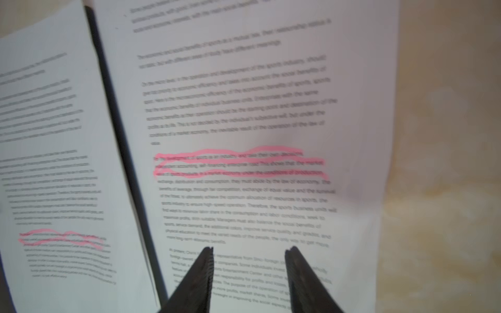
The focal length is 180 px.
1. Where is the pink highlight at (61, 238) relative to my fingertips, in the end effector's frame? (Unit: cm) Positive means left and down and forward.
(+20.9, +7.8, +7.7)
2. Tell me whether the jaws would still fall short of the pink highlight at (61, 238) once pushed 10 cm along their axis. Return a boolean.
False
